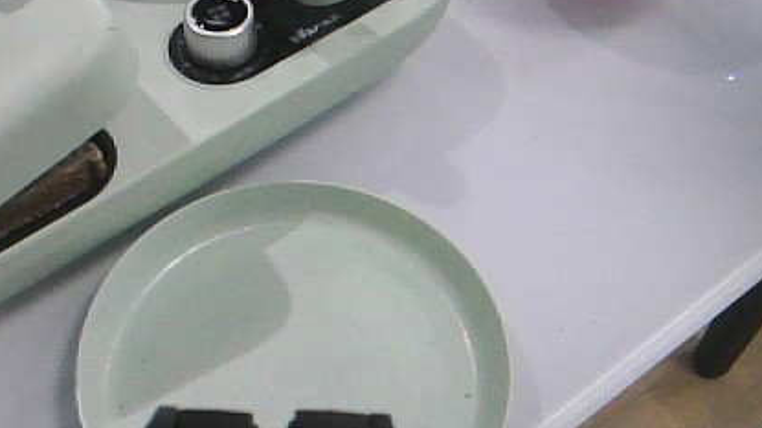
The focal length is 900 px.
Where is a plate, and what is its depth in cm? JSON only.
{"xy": [270, 302], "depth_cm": 41.1}
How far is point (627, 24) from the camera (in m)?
0.509
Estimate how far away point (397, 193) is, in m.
0.451
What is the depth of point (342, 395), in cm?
38.7
